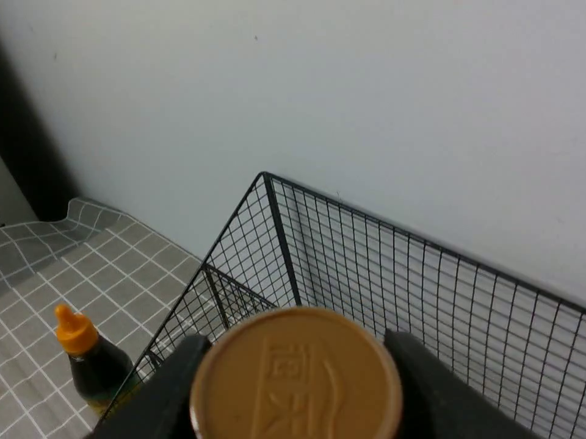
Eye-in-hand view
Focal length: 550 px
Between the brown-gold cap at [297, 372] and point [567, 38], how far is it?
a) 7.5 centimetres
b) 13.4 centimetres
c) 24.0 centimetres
c
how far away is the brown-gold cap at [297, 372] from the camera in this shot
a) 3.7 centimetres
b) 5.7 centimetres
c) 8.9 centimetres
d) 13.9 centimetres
c
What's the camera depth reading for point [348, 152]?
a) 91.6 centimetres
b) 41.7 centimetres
b
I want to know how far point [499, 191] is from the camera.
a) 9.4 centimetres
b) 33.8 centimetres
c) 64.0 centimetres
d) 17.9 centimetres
b
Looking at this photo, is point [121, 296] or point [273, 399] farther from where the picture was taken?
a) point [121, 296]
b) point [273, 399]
a
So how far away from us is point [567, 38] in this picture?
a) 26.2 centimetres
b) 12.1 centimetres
a
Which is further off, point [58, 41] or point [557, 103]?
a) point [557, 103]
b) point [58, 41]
b
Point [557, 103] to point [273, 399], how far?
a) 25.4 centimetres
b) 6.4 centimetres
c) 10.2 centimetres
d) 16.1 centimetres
a
